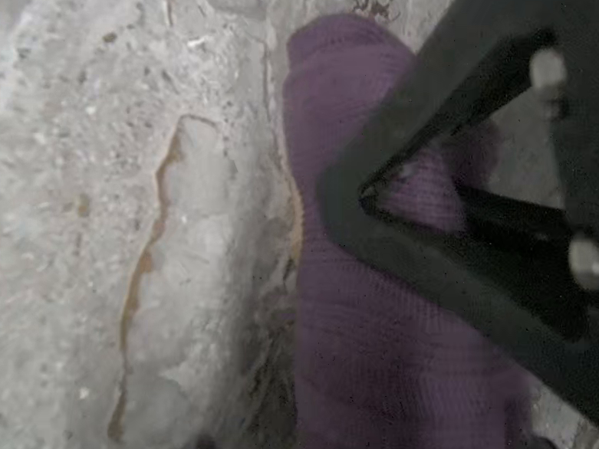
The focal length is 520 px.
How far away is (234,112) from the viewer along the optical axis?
0.124 m

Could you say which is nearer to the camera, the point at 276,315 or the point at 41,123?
the point at 41,123

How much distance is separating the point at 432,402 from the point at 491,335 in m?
0.032

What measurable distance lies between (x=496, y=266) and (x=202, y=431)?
3.27 inches

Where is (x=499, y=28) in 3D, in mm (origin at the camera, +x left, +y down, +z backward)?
(-25, -23, -59)

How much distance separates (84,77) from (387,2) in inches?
3.10

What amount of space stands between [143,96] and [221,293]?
0.150 ft

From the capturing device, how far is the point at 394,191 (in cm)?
9.9

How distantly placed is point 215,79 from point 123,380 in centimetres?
6.5

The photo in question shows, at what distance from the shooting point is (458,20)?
0.066 metres

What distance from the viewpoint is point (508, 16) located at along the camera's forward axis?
58mm

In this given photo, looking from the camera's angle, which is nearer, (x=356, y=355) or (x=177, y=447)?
(x=356, y=355)

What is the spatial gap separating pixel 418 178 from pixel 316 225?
2.7 centimetres

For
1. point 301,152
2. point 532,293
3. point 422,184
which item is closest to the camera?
point 532,293

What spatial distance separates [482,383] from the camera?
106mm

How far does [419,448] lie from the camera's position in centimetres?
10.3

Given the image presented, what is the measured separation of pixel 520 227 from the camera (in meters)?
0.089

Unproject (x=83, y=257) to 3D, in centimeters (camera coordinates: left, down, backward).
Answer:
(4.4, 0.6, -11.5)

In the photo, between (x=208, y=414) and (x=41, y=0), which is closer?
(x=41, y=0)

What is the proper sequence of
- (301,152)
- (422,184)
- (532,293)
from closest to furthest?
(532,293)
(422,184)
(301,152)

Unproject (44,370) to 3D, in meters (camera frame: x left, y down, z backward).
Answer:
(0.050, 0.027, -0.114)

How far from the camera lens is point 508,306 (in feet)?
0.235

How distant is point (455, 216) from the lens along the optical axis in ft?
0.316
